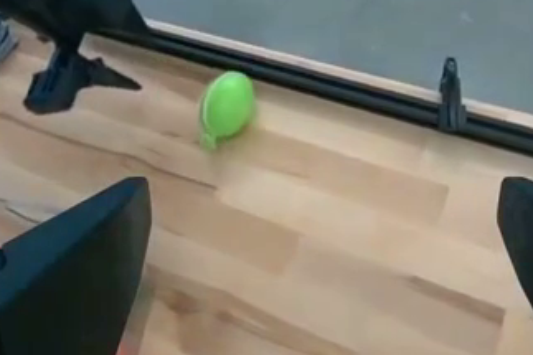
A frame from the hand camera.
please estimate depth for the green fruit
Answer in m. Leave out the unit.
0.532
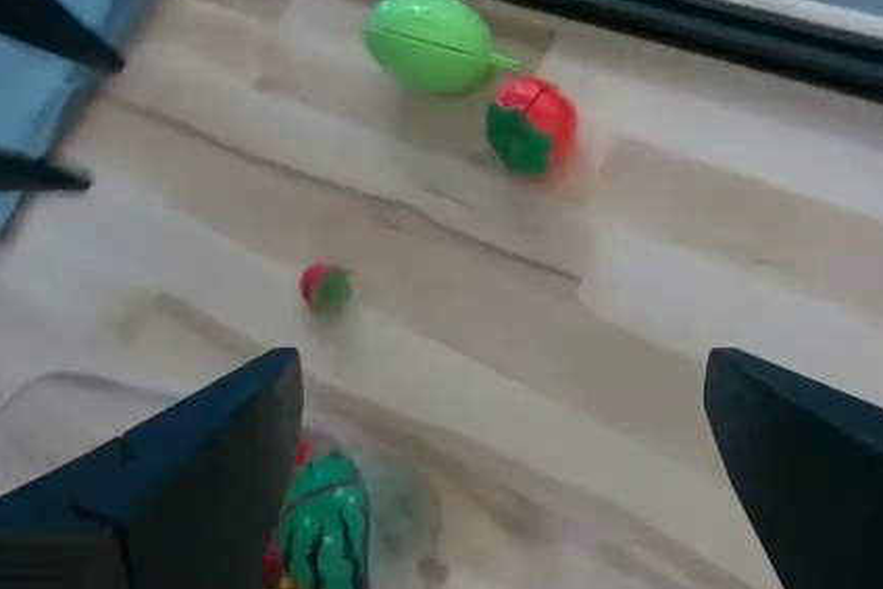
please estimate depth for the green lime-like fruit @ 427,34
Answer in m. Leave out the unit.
0.336
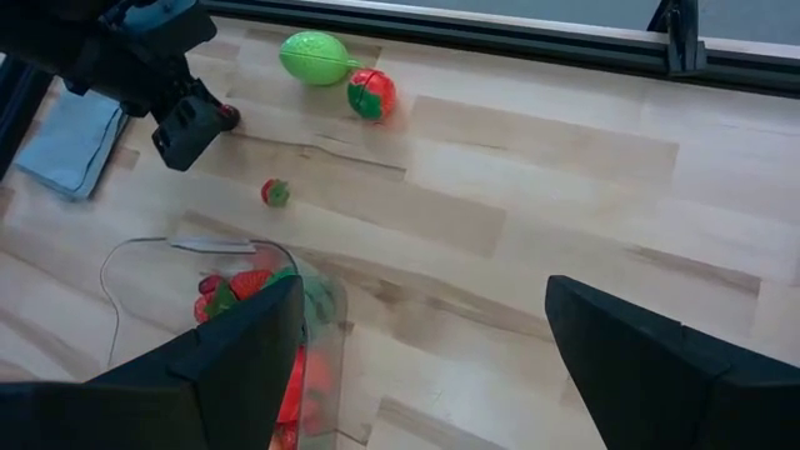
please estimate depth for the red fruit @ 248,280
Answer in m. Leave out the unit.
0.360
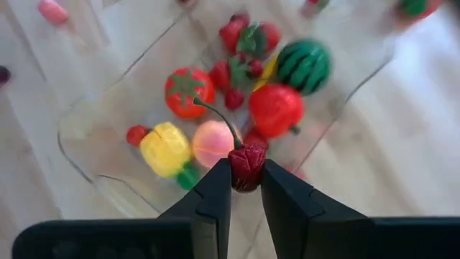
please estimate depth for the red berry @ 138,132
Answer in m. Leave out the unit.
0.247
